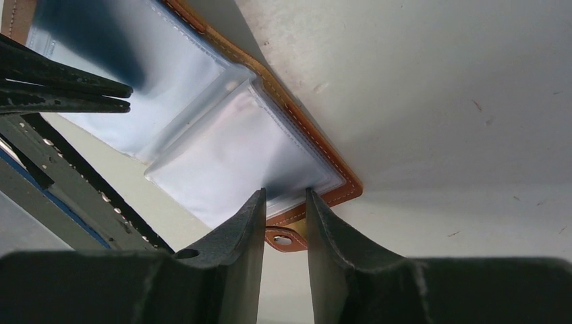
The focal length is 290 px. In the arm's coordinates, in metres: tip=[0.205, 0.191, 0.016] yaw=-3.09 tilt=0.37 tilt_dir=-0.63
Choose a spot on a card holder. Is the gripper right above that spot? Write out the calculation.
Card holder: pixel (219, 131)
Going straight down, the gripper lands at: (285, 195)
Error right in the picture ≈ -0.029 m
Error up in the picture ≈ 0.036 m
Picture right, in the arm's axes = (cos(yaw), sin(yaw)) = (cos(-3.09), sin(-3.09)) = (-0.999, -0.052)
Picture up, in the arm's axes = (-sin(yaw), cos(yaw)) = (0.052, -0.999)
Move = error right * picture right + error up * picture up = -0.029 * (-0.999, -0.052) + 0.036 * (0.052, -0.999) = (0.031, -0.034) m
Goal = tip + move = (0.205, 0.191) + (0.031, -0.034) = (0.236, 0.157) m
Length of the move = sqrt(0.031^2 + (-0.034)^2) = 0.046 m
Lined up (within 0.02 m)? 0.046 >= 0.02, so no
